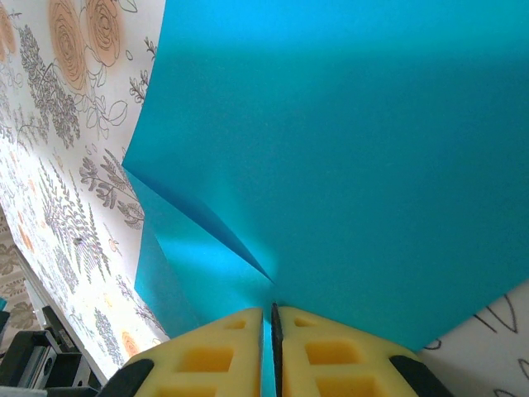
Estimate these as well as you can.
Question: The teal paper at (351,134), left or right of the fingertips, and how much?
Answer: right 1.5 cm

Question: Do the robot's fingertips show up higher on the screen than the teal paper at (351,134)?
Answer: no

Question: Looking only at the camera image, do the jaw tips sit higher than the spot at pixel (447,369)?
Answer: yes

